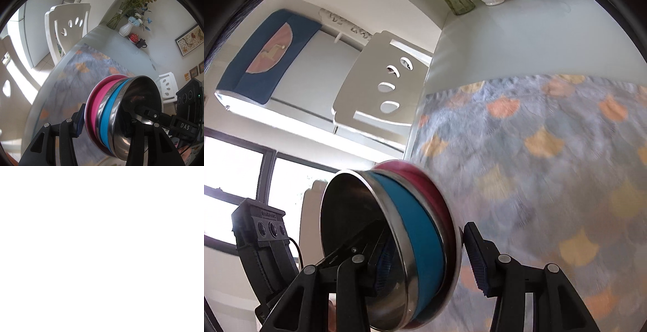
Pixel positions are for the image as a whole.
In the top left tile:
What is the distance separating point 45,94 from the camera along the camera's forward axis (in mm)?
165

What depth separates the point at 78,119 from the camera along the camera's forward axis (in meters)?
0.080

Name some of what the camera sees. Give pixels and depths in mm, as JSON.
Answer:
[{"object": "chair", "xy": [66, 29], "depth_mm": 247}, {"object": "nested bowls", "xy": [133, 93], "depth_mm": 139}, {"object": "teapot", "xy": [141, 43], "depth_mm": 554}, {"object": "lidded cup", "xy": [133, 37], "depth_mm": 523}, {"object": "table", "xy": [127, 53], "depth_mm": 439}, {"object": "vase", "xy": [125, 30], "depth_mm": 476}]

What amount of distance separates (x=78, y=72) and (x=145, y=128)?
0.225 m

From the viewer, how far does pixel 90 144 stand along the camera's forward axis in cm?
17.2

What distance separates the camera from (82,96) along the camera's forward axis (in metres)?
0.214

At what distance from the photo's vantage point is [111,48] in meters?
0.372

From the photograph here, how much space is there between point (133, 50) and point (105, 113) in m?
0.582

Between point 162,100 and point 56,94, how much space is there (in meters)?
0.684

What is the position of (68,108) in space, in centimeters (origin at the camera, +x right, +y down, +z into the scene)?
(-8.4, 6.0, 18.4)

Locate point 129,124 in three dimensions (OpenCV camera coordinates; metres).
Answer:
(0.031, 0.043, 0.074)

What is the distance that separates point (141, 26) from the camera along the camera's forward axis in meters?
0.446

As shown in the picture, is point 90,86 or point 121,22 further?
point 121,22

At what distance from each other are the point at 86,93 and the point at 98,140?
15.3 centimetres

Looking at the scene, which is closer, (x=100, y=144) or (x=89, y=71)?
(x=100, y=144)

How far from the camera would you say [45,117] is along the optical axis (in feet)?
0.473

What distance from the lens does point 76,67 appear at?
0.240 metres

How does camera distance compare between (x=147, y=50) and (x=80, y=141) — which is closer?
(x=80, y=141)
